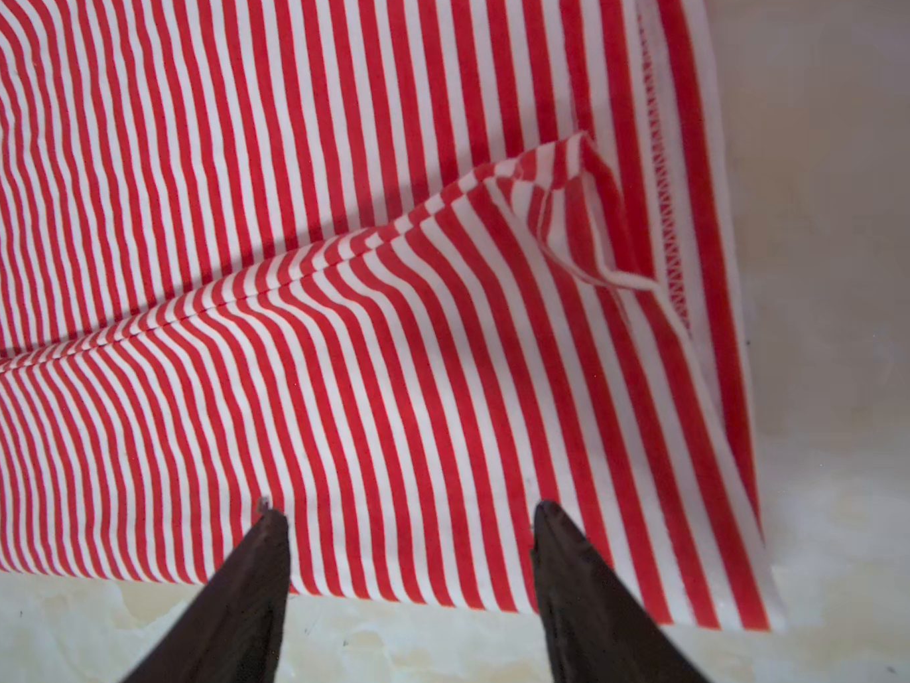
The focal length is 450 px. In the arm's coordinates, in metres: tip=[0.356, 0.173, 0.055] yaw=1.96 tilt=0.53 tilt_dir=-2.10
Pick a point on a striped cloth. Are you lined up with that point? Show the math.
Striped cloth: pixel (257, 190)
Where the gripper would land: (465, 451)
Error right in the image ~ -0.074 m
Error up in the image ~ 0.077 m
Image right, in the arm's axes = (cos(yaw), sin(yaw)) = (cos(1.96), sin(1.96)) = (-0.379, 0.925)
Image up, in the arm's axes = (-sin(yaw), cos(yaw)) = (-0.925, -0.379)
Move = error right * image right + error up * image up = -0.074 * (-0.379, 0.925) + 0.077 * (-0.925, -0.379) = (-0.043, -0.098) m
Goal = tip + move = (0.356, 0.173) + (-0.043, -0.098) = (0.313, 0.075) m
Distance to move = sqrt((-0.043)**2 + (-0.098)**2) = 0.107 m
Lined up (within 0.02 m)? 0.107 >= 0.02, so no
